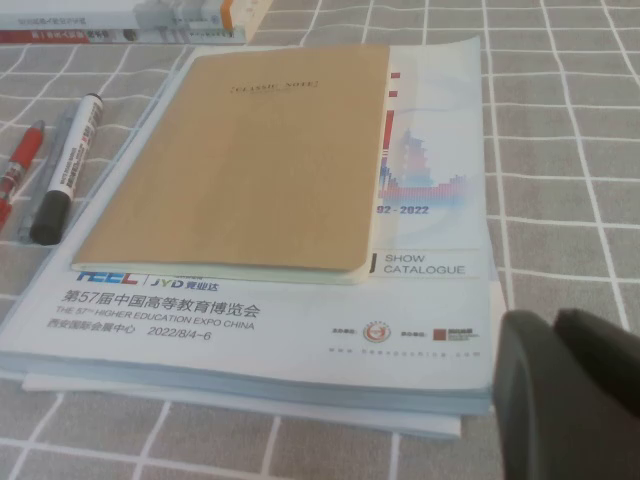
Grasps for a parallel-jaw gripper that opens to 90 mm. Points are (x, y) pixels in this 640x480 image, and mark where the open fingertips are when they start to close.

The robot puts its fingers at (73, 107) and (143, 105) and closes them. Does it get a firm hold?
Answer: No

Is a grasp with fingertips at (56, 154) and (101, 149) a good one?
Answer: Yes

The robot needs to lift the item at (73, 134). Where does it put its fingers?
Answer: [[46, 165], [102, 161]]

